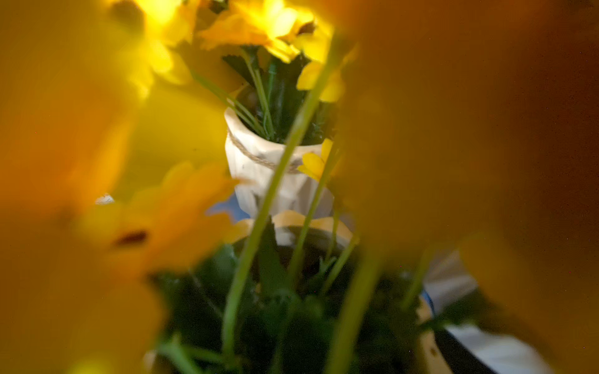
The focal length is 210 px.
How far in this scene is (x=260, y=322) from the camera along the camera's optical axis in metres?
0.089

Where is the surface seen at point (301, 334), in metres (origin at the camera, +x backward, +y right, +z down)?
(-0.059, 0.003, 0.040)

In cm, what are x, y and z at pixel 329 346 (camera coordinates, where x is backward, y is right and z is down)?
(-5.8, 1.1, 4.2)

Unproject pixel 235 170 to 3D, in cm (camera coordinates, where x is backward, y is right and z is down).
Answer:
(-16.0, -4.2, -0.9)

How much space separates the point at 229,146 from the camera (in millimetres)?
161

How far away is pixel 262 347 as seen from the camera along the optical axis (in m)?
0.063

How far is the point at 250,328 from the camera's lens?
90mm

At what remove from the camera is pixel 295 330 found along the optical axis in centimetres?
5.9

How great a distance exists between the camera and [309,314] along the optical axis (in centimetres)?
6.2

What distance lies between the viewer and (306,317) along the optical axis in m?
0.062

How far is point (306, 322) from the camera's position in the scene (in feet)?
0.200

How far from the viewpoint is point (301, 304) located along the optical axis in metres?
0.066
